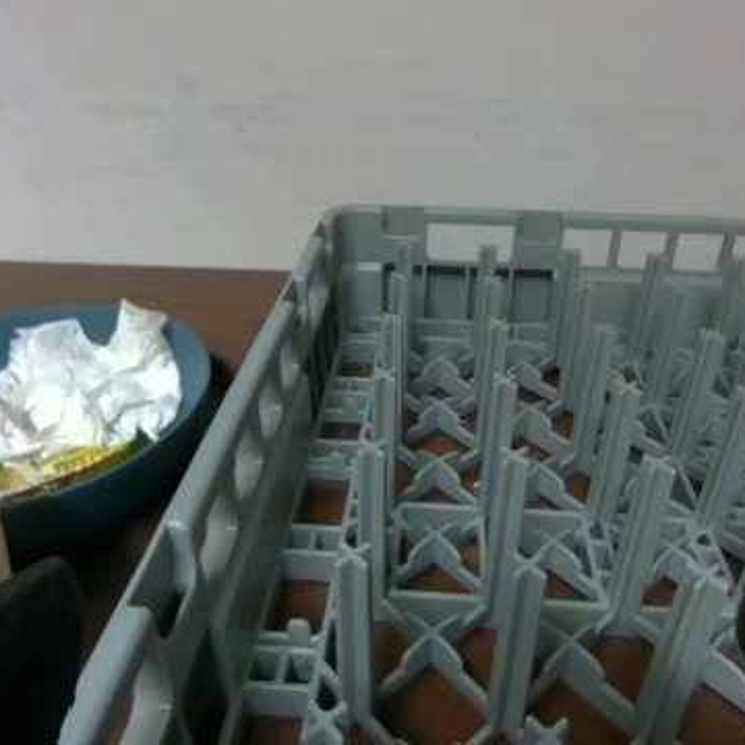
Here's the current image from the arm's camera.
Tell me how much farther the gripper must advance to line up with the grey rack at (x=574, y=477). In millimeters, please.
239 mm.
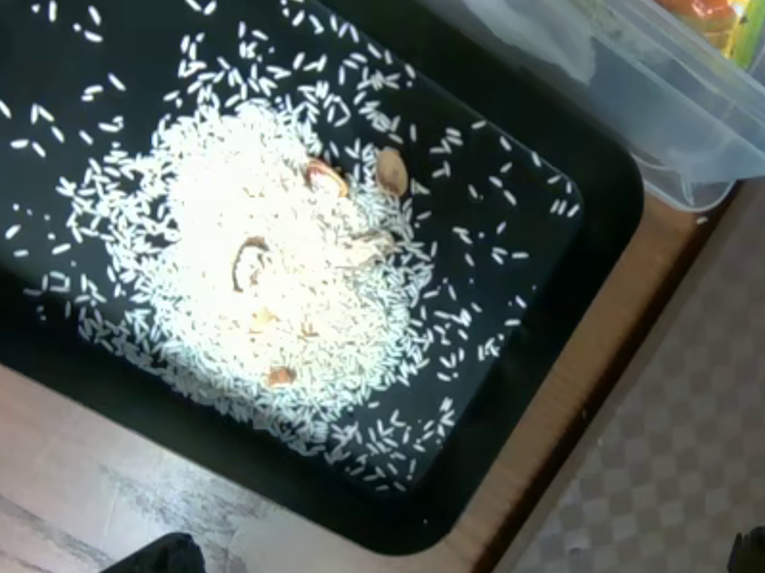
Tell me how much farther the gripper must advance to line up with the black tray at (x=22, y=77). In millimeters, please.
184 mm.
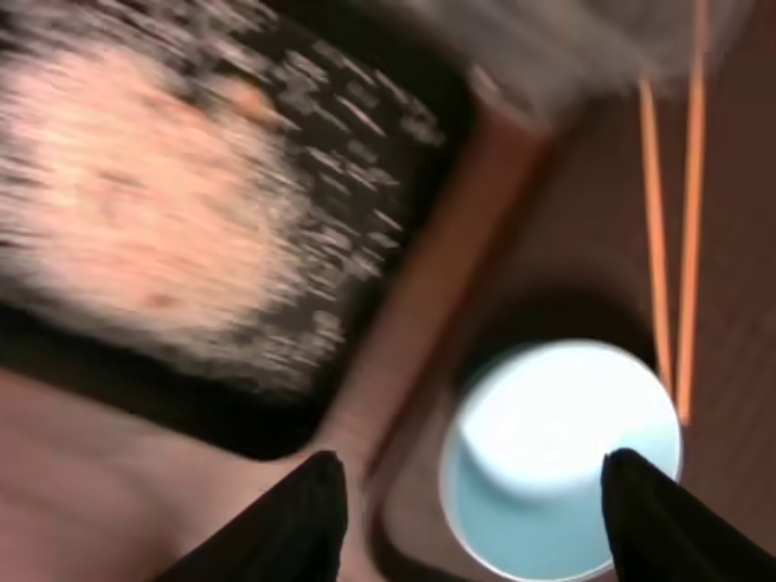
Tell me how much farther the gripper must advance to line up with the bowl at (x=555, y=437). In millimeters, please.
155 mm.
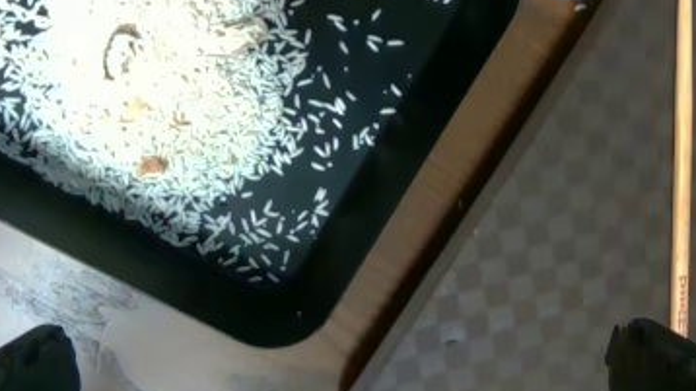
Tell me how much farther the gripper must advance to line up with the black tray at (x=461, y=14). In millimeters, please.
203 mm.
